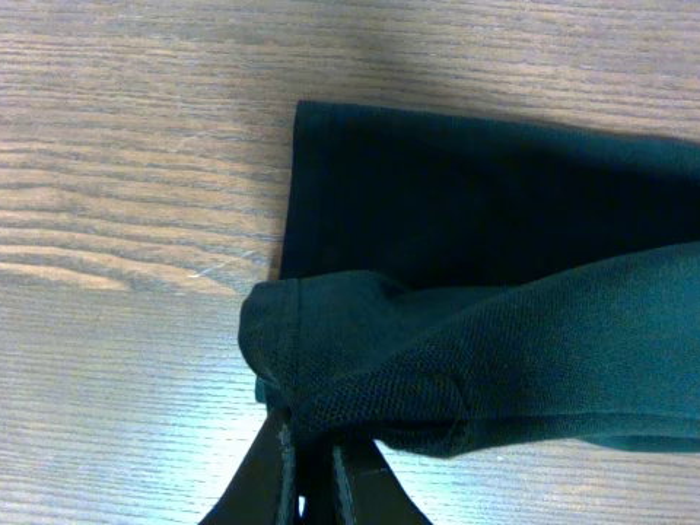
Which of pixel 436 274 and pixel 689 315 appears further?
pixel 436 274

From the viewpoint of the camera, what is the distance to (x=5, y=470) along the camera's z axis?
0.806 ft

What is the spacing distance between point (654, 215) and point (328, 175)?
179 mm

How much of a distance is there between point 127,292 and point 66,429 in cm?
8.3

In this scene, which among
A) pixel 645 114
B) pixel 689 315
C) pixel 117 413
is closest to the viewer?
pixel 689 315

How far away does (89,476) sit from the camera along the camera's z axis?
24.8 cm

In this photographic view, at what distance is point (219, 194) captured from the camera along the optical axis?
25.9cm

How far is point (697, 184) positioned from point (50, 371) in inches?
14.58

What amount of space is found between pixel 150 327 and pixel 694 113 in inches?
12.82

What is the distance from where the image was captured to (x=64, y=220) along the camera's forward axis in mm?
253

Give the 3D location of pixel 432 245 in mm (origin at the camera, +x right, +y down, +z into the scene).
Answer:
(44, -9, 261)

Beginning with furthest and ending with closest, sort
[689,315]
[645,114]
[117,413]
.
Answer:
[645,114] > [117,413] > [689,315]

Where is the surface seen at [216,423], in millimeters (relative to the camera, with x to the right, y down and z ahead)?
(-73, 88, 254)

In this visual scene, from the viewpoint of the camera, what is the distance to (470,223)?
0.862 feet

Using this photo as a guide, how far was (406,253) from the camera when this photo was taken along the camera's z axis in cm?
25.9

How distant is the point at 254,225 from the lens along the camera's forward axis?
0.259m

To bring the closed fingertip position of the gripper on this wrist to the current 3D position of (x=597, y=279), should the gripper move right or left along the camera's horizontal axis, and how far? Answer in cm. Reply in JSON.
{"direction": "right", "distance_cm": 10.7}

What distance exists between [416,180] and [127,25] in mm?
185

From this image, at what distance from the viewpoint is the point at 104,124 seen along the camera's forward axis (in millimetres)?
256

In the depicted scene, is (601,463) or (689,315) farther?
(601,463)

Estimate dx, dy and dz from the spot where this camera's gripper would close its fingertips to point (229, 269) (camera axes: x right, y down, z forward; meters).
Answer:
(-0.058, -0.030, 0.163)

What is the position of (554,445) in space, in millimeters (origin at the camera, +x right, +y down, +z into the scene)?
(111, 100, 266)

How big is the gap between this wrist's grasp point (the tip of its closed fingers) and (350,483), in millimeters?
34

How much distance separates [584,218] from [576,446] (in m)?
0.125

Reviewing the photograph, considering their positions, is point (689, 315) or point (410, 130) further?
point (410, 130)

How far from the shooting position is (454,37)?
270mm

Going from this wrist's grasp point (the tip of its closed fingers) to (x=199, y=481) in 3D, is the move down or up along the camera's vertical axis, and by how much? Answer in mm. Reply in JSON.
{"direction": "down", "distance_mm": 86}
